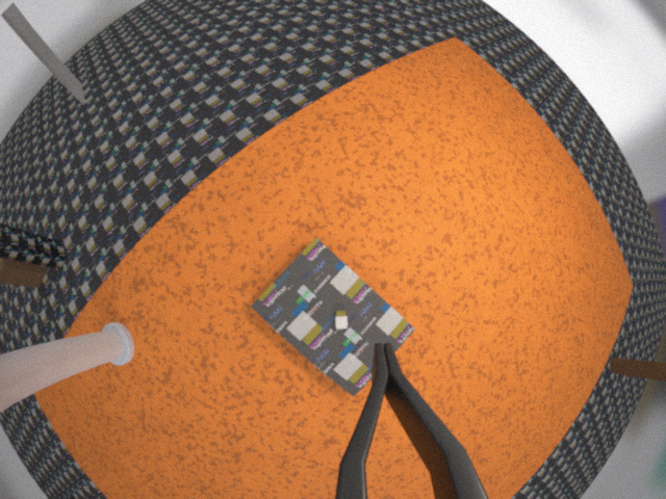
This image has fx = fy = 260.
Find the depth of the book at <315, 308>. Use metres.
That's 0.422 m.
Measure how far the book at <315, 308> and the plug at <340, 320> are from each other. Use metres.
Just about 0.046 m.
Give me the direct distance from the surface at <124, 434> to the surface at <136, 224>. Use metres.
About 1.345 m apart.
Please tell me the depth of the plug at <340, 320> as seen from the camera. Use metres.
It's roughly 0.412 m from the lens.
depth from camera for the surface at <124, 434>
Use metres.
I'd estimate 0.360 m.
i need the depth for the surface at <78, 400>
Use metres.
Looks like 0.354 m.
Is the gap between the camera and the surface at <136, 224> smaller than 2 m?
yes
